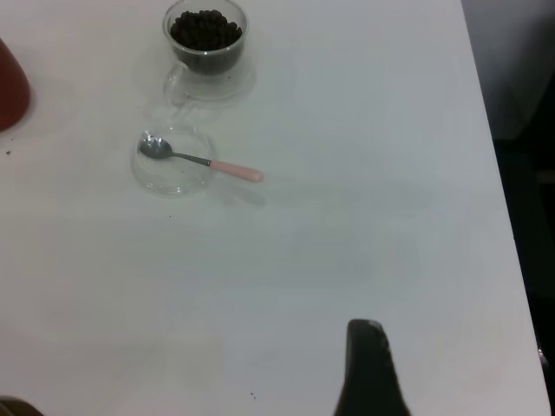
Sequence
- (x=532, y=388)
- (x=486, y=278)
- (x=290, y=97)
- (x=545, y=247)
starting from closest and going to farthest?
(x=532, y=388)
(x=486, y=278)
(x=290, y=97)
(x=545, y=247)

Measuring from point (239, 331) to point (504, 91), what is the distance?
0.883 meters

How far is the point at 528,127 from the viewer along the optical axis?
1001 mm

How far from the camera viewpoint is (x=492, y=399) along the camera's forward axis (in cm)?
44.1

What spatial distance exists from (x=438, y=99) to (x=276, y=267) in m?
0.276

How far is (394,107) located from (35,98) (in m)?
0.390

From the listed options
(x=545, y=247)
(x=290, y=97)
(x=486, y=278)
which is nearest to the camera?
(x=486, y=278)

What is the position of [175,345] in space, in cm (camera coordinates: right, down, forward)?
(-8.3, 11.3, 45.2)

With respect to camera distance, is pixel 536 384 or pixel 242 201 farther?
pixel 242 201

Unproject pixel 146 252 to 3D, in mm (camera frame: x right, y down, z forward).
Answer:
(-118, 37, 492)

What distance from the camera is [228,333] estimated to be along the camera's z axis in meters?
0.459

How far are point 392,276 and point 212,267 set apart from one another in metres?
0.167

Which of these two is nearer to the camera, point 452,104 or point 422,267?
point 422,267

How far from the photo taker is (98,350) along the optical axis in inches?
17.60

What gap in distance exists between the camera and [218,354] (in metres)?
0.450

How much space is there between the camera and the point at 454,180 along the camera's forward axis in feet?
1.786

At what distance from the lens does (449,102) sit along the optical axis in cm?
59.4

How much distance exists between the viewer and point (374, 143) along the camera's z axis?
56.3cm

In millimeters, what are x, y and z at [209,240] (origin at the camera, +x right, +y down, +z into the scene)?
(-60, 26, 501)

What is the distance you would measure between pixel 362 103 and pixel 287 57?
10.6 centimetres

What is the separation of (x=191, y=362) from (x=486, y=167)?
1.167 ft

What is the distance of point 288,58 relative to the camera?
2.020 ft

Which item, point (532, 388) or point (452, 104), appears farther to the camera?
point (452, 104)
